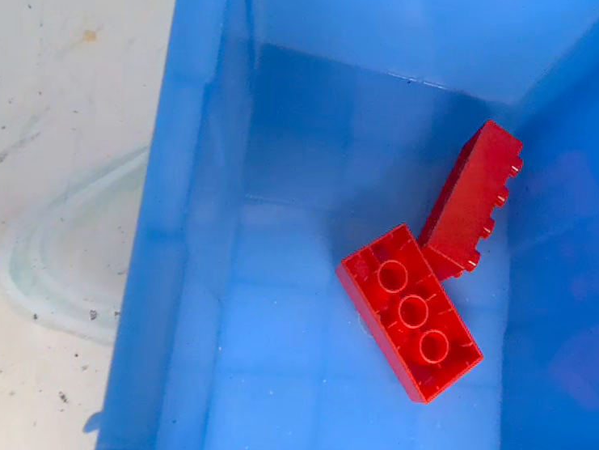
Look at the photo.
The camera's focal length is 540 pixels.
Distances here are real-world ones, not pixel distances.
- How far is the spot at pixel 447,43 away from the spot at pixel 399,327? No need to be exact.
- ~12 cm
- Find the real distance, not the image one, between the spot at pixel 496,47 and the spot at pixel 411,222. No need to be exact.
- ~8 cm
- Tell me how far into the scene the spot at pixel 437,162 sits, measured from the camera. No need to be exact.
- ~26 cm
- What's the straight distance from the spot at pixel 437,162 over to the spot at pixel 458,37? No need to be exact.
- ~6 cm
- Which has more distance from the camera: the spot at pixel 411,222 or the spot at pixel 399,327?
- the spot at pixel 411,222
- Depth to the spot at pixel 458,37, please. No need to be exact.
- ~23 cm
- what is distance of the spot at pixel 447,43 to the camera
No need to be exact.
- ~23 cm
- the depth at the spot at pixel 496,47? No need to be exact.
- ~22 cm
